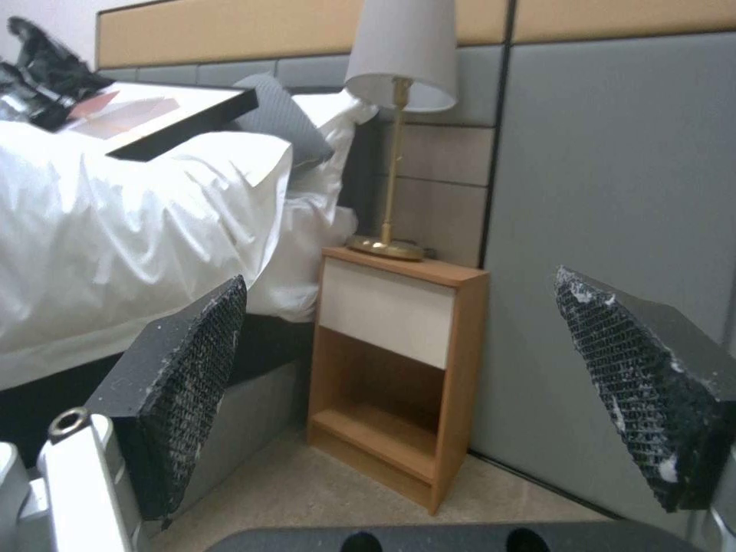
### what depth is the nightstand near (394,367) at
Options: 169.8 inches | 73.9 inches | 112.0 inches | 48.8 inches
48.8 inches

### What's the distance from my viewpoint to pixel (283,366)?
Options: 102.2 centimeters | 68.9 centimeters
102.2 centimeters

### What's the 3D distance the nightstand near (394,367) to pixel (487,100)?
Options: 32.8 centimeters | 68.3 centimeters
68.3 centimeters

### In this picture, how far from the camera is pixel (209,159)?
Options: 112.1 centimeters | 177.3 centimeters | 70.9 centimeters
70.9 centimeters

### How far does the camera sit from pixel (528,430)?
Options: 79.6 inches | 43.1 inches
43.1 inches

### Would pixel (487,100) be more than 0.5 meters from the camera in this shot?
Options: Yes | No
Yes

